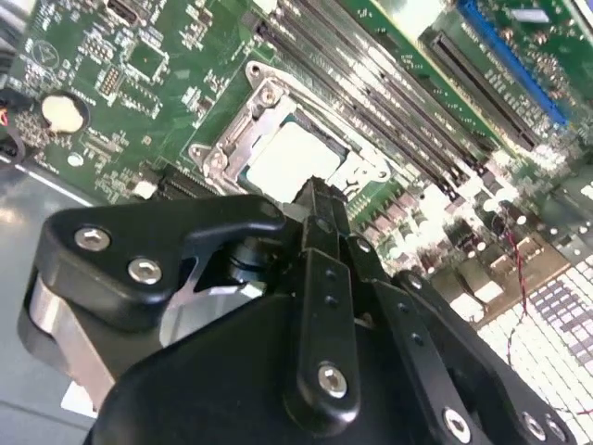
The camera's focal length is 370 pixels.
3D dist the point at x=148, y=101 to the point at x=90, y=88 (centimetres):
3.0
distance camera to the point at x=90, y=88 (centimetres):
18.8
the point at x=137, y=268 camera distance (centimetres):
7.0
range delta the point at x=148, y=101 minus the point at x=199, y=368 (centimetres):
13.2
